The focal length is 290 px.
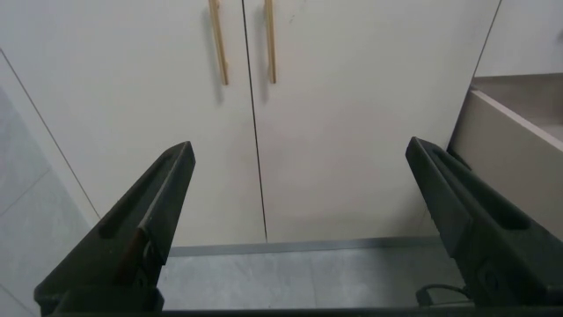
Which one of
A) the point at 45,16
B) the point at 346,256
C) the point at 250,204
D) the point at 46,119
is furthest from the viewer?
the point at 346,256

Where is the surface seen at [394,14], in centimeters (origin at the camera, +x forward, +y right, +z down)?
(44.5, 18.2, -23.6)

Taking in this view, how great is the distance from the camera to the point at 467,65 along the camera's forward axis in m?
0.502

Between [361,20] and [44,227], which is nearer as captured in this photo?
[361,20]

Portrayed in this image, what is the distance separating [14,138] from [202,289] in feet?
1.731

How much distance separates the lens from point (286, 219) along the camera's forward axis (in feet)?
2.324

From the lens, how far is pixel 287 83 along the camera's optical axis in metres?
0.502

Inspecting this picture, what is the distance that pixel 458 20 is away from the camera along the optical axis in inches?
17.94

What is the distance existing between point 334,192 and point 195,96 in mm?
371

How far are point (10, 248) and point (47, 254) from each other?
7.4 centimetres

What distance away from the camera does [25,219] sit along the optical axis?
50.8 centimetres

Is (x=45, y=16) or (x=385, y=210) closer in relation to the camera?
(x=45, y=16)

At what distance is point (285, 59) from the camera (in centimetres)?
47.8

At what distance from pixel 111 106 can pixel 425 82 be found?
0.574 m

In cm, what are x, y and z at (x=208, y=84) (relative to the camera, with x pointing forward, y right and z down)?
(49.5, -12.6, -13.6)

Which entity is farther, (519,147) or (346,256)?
(346,256)

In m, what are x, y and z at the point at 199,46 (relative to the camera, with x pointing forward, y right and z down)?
(0.455, -0.131, -0.189)

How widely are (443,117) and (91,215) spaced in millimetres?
806

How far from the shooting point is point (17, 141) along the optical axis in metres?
0.498

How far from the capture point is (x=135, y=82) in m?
0.483

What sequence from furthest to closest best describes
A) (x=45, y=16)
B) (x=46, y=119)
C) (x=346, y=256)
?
(x=346, y=256) → (x=46, y=119) → (x=45, y=16)

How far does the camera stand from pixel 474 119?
0.543 m

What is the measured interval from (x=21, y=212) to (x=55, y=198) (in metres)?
0.075
